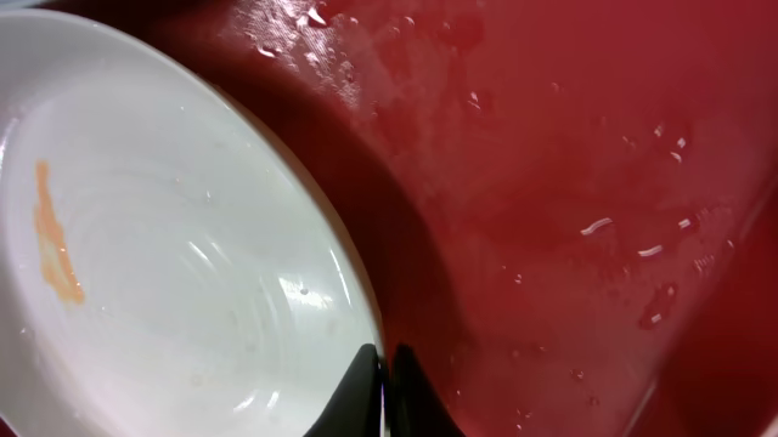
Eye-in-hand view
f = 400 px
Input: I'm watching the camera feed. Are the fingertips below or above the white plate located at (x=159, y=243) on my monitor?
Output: below
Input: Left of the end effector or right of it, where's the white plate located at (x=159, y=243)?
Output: left
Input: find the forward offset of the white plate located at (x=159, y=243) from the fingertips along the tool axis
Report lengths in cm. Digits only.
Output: 3.5
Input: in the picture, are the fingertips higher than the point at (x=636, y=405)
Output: yes
